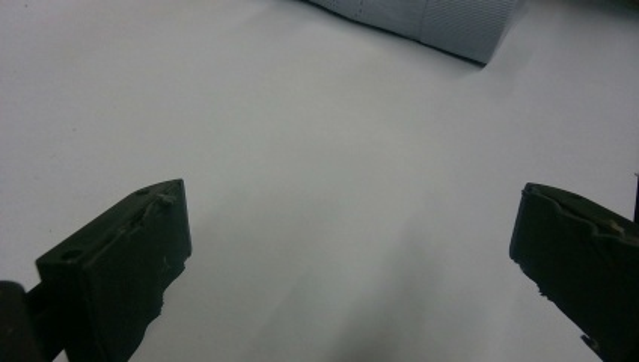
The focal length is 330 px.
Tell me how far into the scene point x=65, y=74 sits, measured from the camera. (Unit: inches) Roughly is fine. Around 8in.
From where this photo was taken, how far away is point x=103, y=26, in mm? 246mm from the camera.
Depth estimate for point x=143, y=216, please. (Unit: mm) Depth: 72mm.
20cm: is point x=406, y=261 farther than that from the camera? No.
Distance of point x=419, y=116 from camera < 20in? Yes.
